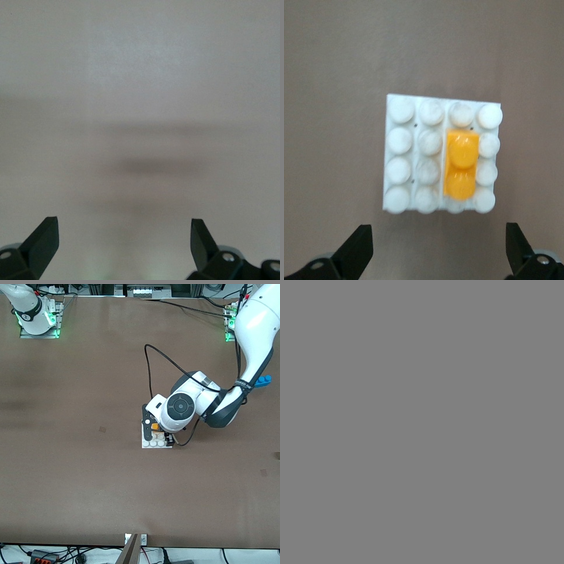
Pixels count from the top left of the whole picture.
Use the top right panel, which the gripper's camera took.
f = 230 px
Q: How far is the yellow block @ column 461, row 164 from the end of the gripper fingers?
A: 0.062m.
